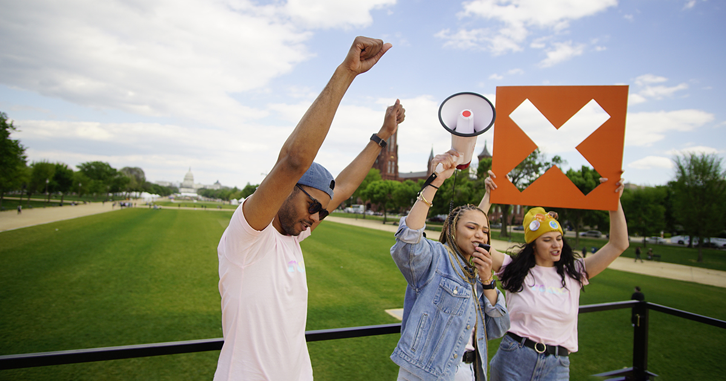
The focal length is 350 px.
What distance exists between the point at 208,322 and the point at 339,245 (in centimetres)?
1318

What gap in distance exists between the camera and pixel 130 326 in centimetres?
711

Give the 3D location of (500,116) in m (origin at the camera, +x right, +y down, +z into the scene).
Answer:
(1.02, -0.55, 2.57)

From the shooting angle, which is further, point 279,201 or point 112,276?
point 112,276

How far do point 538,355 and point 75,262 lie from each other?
15.7m

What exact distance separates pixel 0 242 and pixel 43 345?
13.9 meters

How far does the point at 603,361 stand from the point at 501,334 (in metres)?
5.62

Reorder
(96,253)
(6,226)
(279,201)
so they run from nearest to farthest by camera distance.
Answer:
(279,201), (96,253), (6,226)

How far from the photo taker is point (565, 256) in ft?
8.81

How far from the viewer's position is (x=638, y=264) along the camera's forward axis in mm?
20844

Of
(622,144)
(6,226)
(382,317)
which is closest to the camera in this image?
(622,144)

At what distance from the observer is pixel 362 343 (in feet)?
22.5

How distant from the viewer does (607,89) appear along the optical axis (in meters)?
2.57

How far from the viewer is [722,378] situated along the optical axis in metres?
5.49

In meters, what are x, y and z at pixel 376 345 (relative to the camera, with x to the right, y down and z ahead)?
(0.27, 3.03, 6.81)

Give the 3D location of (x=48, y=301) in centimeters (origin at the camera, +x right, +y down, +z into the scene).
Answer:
(-774, 273, 855)

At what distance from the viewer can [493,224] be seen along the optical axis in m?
55.6

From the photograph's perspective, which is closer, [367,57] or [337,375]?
[367,57]

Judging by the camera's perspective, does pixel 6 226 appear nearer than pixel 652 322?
No

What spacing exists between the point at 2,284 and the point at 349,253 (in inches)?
494

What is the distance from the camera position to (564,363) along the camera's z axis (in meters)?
2.37

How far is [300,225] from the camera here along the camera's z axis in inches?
59.4

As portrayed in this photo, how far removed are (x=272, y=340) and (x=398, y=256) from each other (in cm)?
77
